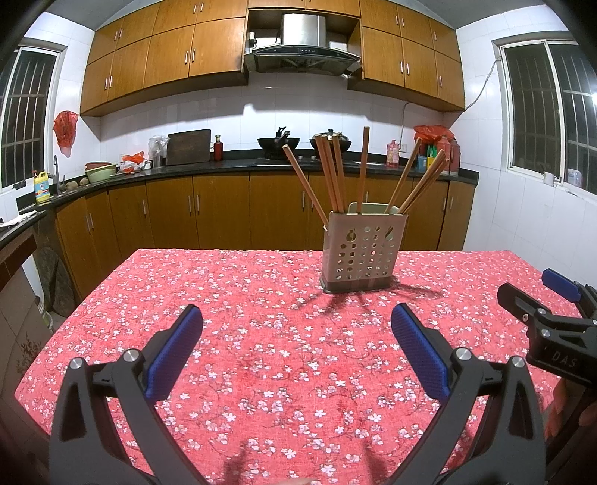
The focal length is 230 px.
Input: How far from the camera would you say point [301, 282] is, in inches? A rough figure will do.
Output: 16 inches
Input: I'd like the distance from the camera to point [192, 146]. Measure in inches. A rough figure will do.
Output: 67 inches
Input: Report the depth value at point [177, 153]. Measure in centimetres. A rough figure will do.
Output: 170 centimetres
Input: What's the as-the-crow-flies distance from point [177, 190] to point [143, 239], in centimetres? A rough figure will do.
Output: 49 centimetres
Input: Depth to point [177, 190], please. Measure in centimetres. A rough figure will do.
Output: 136 centimetres
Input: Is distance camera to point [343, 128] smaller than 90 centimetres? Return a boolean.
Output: false
